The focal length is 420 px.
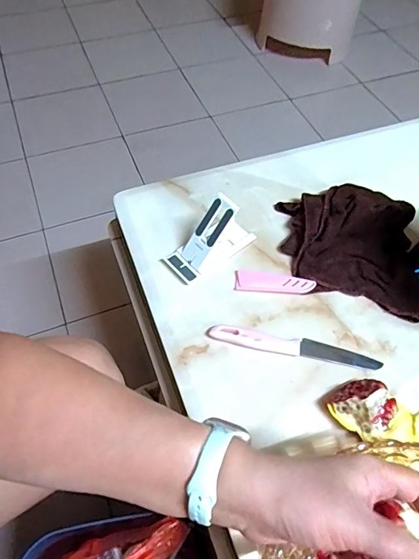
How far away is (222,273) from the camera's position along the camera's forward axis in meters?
0.534

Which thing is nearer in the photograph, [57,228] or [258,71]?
[57,228]

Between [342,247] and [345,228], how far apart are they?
25mm

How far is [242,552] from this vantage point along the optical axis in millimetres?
373

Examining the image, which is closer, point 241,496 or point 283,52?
point 241,496

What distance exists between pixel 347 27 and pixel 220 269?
148.3 cm

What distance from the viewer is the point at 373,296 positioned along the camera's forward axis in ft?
1.691

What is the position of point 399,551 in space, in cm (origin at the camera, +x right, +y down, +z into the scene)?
(10.7, 15.4, 23.7)

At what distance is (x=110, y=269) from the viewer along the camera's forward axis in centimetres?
103.5

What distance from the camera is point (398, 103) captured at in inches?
59.98

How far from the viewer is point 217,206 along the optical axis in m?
0.506

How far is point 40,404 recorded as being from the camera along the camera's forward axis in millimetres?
287

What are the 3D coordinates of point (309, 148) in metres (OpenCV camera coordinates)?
(0.161, -0.211, 0.674)

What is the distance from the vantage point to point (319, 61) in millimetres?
1606

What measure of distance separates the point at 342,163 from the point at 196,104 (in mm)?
946

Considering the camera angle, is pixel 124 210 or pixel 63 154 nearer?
pixel 124 210

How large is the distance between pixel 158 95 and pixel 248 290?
1177 millimetres

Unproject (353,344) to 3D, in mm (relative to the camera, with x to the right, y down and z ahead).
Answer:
(168, 76, 487)

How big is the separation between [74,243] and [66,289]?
0.461 ft

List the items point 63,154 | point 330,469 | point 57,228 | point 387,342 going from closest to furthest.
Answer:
point 330,469 → point 387,342 → point 57,228 → point 63,154

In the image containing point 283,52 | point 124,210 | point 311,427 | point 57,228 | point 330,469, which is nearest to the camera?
point 330,469

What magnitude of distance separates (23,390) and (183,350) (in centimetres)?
21.1

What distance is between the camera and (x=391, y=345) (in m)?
0.486
